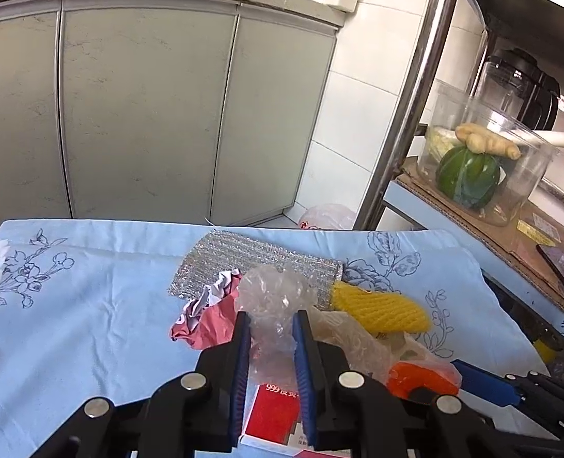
<question>How far away from the viewer does the point at (63, 331) sit (inches)? Roughly is fine.</question>
<answer>7 inches</answer>
<question>Find the real distance, not the image one, between the point at (278, 319) and the point at (208, 215). Use inches. Roughly is fine.</question>
<answer>32 inches</answer>
<question>Along the viewing direction, how far away is the point at (500, 164) (inches)? Roughly is fine.</question>
<answer>14 inches</answer>
<question>How much more distant than the point at (255, 241) is the point at (266, 42) (inches)? Roughly is fine.</question>
<answer>17 inches</answer>
